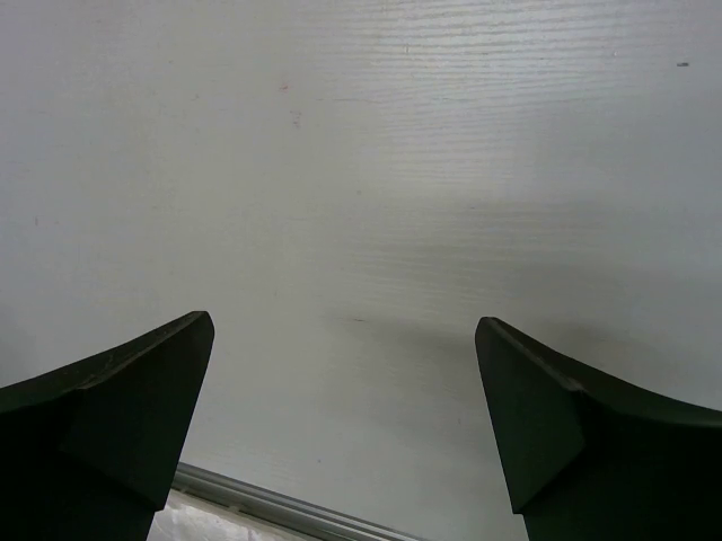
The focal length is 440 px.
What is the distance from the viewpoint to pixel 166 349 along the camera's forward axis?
11.6cm

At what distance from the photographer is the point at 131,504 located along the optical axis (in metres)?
0.100

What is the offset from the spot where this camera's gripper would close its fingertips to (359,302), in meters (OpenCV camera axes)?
(0.005, 0.000, 0.131)

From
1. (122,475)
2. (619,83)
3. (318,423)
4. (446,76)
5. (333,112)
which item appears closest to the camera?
(122,475)

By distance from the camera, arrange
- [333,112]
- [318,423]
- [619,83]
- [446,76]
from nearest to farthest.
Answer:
[619,83] < [446,76] < [333,112] < [318,423]

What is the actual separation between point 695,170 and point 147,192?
33.6 centimetres

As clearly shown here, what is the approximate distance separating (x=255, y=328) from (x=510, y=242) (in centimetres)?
18.4

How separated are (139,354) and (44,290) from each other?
378 mm

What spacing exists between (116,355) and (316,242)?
18.5cm

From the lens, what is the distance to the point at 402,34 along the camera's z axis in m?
0.234

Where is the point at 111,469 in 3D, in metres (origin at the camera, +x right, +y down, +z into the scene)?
(-0.052, 0.040, 0.091)

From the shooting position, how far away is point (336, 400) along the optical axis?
12.04 inches

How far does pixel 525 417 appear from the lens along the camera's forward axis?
0.107 m

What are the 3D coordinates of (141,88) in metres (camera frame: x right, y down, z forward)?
(-0.153, -0.131, 0.304)

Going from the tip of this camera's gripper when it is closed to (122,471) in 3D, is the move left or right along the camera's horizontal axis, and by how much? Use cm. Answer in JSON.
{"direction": "left", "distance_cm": 4.6}

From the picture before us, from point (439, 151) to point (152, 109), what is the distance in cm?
20.4

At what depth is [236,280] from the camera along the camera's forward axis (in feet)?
1.027

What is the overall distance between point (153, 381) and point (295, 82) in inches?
8.21

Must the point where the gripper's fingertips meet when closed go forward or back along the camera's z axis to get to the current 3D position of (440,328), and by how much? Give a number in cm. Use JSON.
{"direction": "forward", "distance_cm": 11.5}

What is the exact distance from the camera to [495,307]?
249 millimetres

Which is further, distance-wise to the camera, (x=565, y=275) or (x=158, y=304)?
(x=158, y=304)

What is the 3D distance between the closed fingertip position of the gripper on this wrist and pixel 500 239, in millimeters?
127

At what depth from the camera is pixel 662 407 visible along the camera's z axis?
74mm

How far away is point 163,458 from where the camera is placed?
0.115 meters

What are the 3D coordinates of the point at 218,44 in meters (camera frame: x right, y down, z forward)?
(-0.090, -0.146, 0.275)

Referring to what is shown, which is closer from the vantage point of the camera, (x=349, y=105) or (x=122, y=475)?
(x=122, y=475)
